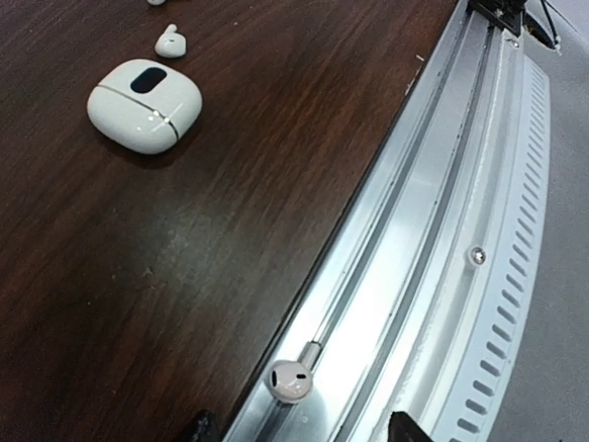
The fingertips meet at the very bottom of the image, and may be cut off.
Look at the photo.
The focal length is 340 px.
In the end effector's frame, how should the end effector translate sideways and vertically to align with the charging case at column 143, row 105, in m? left: 0.071 metres, up: 0.092 metres
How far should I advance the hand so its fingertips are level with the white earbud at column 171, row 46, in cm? 12.7 centimetres
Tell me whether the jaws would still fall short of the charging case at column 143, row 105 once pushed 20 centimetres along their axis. no
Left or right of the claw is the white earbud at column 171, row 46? left
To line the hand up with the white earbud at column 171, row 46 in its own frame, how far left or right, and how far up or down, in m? left: 0.074 metres, up: 0.127 metres
